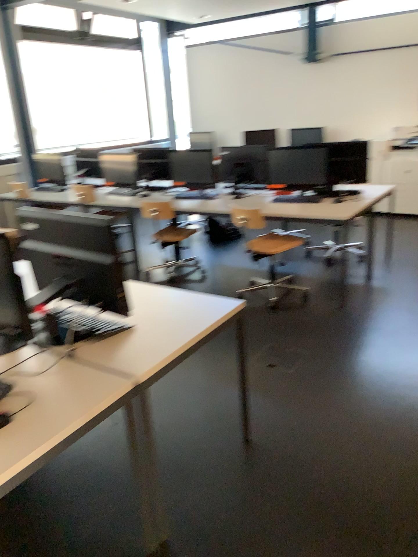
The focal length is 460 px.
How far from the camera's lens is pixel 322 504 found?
6.21 ft

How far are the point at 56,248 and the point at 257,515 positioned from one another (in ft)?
4.31

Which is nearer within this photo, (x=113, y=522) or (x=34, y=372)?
(x=34, y=372)

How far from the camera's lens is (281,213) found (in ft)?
12.0

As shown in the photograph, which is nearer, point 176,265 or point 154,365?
point 154,365

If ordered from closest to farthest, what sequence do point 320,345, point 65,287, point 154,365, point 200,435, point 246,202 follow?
point 154,365
point 65,287
point 200,435
point 320,345
point 246,202

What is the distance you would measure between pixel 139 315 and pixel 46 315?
1.31ft

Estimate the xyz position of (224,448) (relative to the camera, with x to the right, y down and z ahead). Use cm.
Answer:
(8, 86, 226)

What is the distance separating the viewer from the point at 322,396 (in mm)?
2613

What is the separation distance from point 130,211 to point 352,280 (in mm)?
2185

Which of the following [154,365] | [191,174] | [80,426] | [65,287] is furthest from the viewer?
[191,174]

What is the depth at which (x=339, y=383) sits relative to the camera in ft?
8.93

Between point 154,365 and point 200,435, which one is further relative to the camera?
point 200,435

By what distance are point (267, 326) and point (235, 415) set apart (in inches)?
44.3

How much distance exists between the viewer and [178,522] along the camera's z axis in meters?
1.86

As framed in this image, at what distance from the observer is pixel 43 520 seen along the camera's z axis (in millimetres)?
1905

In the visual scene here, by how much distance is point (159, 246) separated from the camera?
4.63 m

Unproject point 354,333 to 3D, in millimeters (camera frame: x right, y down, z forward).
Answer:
(1047, 432, 3301)

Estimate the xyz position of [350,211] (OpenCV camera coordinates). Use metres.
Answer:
(1.13, -0.49, 3.68)

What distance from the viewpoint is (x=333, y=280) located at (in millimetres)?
4180

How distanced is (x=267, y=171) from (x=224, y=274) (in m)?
1.09

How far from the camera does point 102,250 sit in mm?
1610

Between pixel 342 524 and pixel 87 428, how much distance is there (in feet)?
3.61
